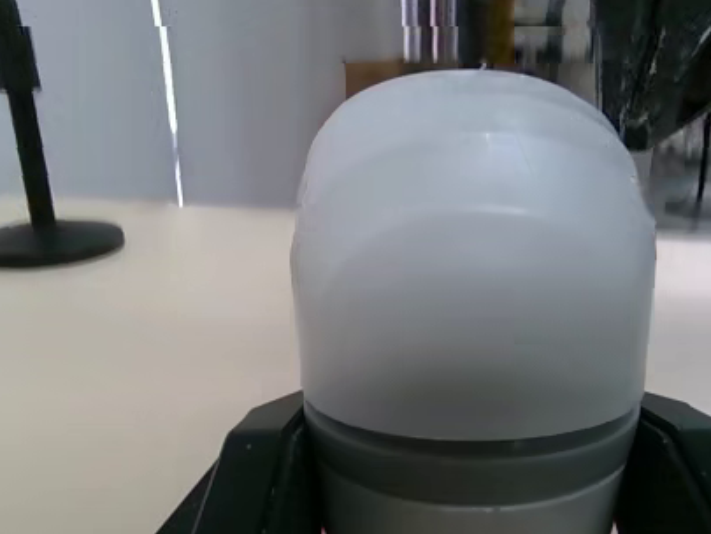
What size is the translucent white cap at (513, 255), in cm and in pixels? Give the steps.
True span: about 4.0 cm
Opposite edges: (292, 255), (653, 255)
Span in pixels = 653 - 292 = 361 px
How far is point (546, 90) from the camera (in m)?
0.083
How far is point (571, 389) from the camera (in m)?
0.072
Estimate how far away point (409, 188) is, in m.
0.071
